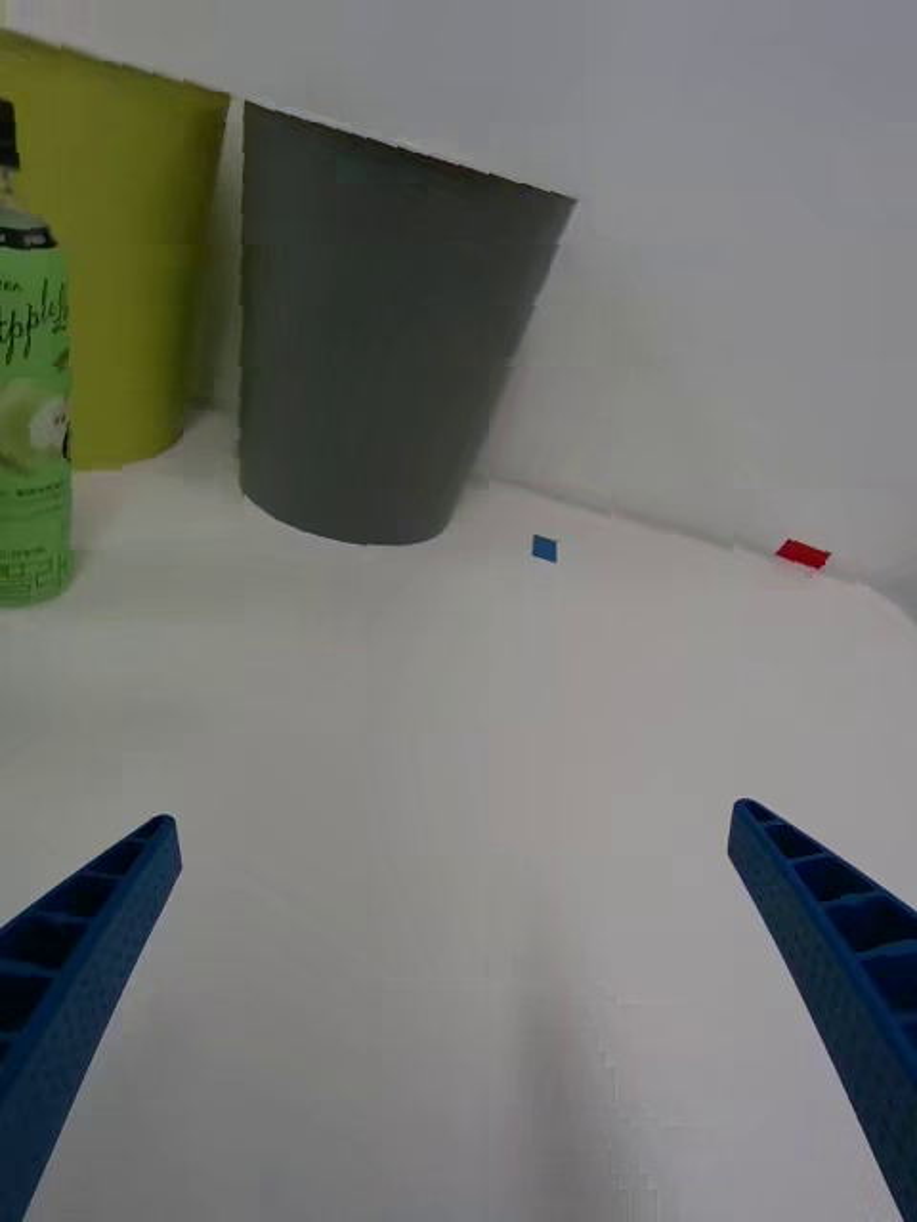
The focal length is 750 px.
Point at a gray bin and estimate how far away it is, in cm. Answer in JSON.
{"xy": [381, 329], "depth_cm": 41.0}
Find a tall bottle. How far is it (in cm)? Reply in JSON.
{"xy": [33, 277], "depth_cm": 28.6}
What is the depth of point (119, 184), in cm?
39.7
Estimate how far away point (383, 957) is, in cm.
25.4
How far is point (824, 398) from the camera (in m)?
0.591
